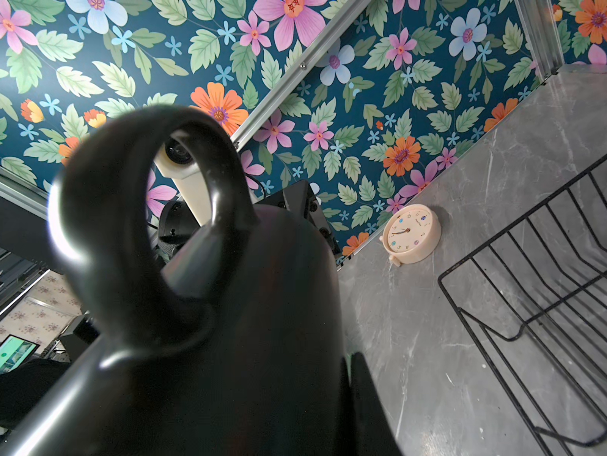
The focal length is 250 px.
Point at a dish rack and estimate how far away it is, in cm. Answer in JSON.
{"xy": [571, 312], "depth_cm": 32.1}
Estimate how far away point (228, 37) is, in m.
0.494
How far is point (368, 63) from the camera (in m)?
0.558
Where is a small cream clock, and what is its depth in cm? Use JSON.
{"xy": [412, 231], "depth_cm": 54.8}
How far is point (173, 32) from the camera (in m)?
0.476
